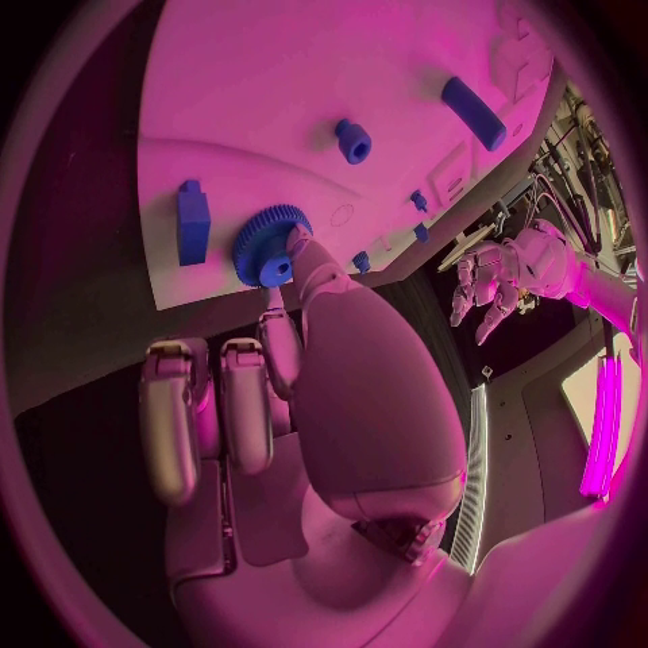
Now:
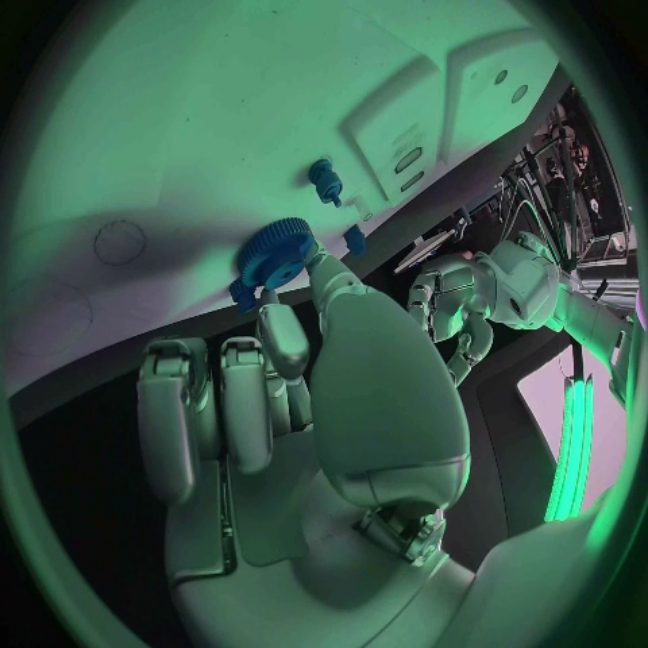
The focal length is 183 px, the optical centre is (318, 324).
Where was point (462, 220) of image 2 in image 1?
[501, 214]
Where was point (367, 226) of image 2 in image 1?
[429, 222]
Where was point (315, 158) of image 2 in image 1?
[414, 188]
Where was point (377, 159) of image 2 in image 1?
[440, 186]
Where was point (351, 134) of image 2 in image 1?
[430, 177]
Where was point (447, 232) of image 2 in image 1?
[488, 227]
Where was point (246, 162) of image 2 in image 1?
[392, 190]
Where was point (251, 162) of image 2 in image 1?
[394, 190]
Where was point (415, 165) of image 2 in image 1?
[458, 185]
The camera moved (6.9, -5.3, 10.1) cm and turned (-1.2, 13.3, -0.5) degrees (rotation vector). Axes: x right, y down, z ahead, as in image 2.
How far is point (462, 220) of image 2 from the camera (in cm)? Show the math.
Match in image 1: (501, 214)
Lens distortion: too large to triangulate
Estimated depth ≈ 96.6 cm
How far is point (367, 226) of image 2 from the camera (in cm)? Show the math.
Match in image 1: (429, 222)
Lens distortion: too large to triangulate
Estimated depth ≈ 21.6 cm
